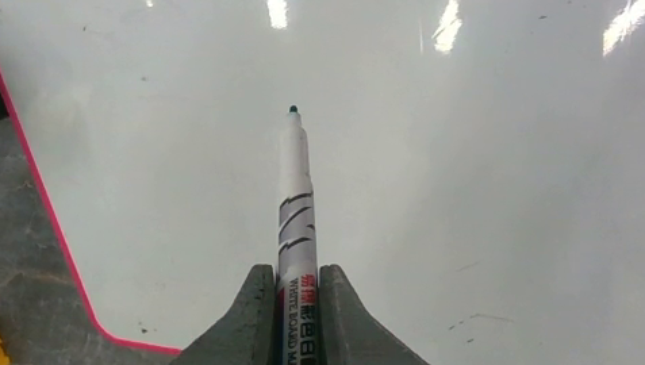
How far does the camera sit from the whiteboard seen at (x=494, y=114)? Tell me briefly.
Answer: I'd say 288 mm.
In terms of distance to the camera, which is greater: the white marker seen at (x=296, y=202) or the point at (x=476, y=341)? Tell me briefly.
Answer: The point at (x=476, y=341) sits farther back.
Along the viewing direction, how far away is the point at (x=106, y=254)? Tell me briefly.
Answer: Close to 433 mm.
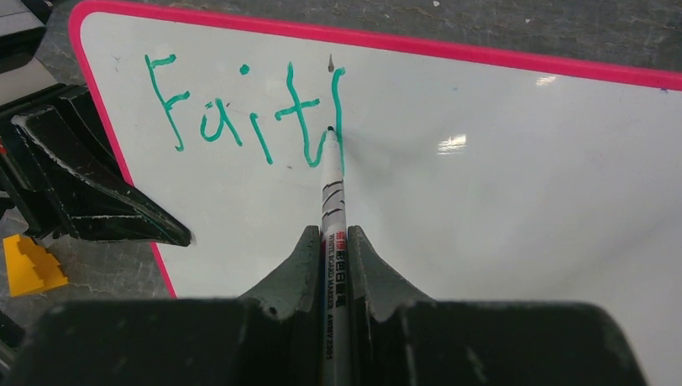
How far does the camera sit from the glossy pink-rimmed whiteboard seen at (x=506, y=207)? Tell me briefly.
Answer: I'd say 179 mm.
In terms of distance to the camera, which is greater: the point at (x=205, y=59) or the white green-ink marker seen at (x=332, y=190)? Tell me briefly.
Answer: The point at (x=205, y=59) sits farther back.
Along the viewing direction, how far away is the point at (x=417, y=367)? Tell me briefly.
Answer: Close to 33 mm.
